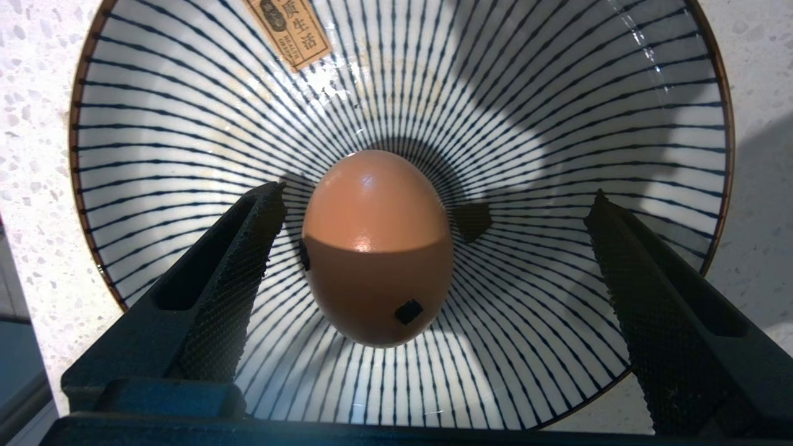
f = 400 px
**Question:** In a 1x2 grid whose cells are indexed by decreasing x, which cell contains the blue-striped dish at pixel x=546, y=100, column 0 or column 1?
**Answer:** Column 0

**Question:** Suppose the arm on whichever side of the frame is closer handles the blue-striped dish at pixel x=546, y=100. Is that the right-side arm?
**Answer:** Yes

